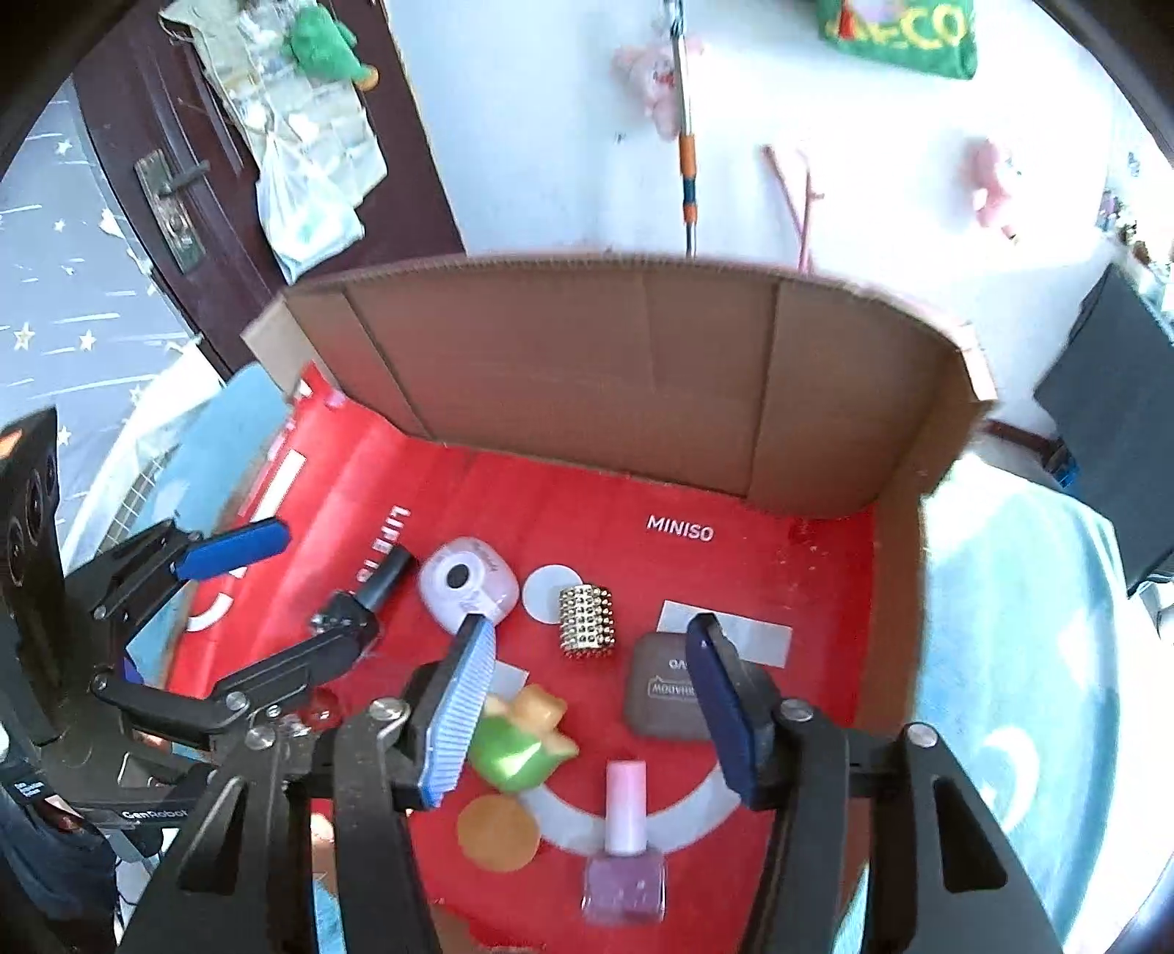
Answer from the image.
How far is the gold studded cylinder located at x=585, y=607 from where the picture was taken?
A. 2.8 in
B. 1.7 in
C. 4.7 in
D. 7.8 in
D
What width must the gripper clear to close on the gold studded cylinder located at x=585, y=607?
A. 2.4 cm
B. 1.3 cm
A
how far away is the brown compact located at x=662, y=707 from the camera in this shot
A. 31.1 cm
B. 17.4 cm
B
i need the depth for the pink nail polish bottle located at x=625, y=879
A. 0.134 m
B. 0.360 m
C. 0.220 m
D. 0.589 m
A
